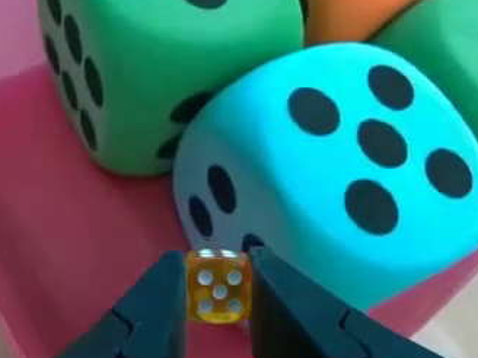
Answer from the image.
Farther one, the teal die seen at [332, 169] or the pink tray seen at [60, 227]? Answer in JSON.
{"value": "pink tray"}
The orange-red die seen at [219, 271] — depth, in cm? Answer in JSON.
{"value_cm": 10.6}
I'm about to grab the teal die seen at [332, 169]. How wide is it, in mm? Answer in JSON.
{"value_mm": 98}
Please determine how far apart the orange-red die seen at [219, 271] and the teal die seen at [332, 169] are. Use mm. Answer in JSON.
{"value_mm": 52}
